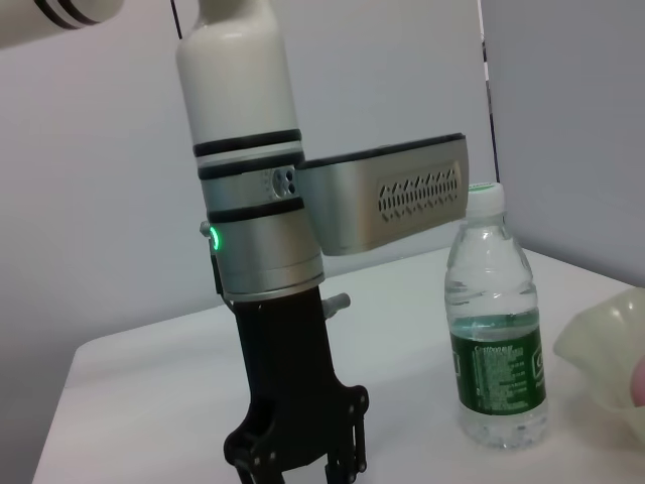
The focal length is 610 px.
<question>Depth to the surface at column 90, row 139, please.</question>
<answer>758 mm</answer>
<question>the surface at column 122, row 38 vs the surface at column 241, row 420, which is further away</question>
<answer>The surface at column 122, row 38</answer>
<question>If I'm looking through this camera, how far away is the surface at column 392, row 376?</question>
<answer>543 mm</answer>
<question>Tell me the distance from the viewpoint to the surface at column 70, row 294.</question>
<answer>792 mm</answer>
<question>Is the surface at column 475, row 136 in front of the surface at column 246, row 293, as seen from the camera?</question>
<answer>No</answer>
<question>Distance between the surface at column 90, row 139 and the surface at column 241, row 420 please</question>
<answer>429 mm</answer>
